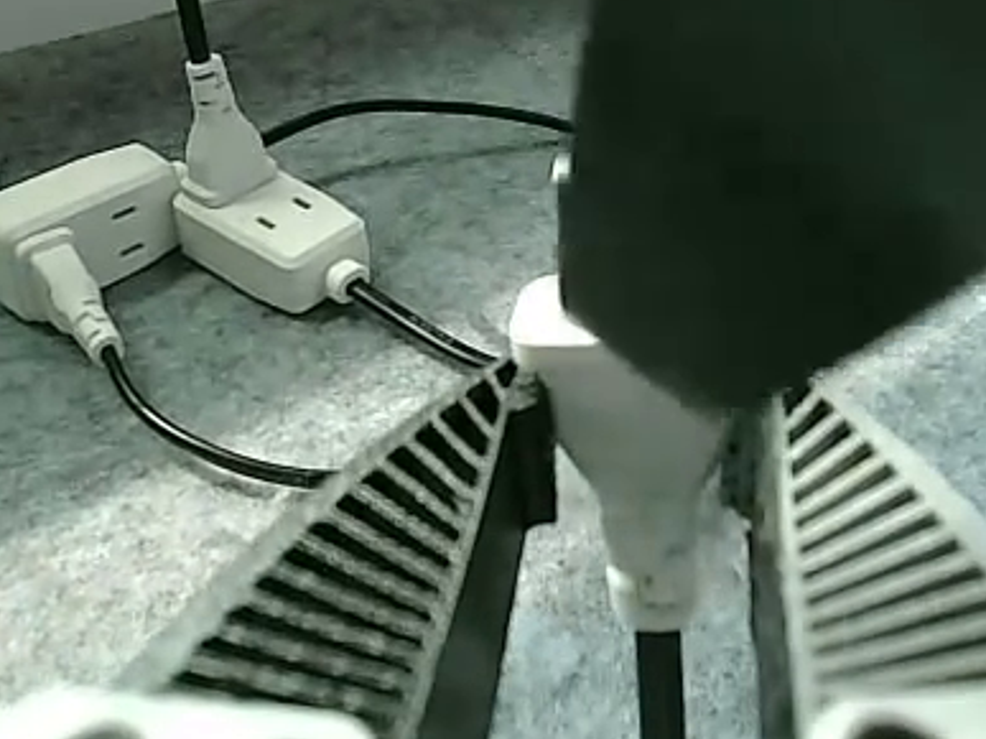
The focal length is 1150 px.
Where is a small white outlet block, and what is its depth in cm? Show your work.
Pixel: (273, 243)
Opposite edges: (242, 291), (296, 181)
Size in pixels = √((296 − 242)² + (291 − 181)²) = 123 px
Actual size ≈ 3.2 cm
Depth = focal length × actual size / size in pixels = 1150 × 3.2 / 123 = 29.9 cm
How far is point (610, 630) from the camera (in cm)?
22.2
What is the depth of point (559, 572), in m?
0.233
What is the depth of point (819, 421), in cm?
11.3
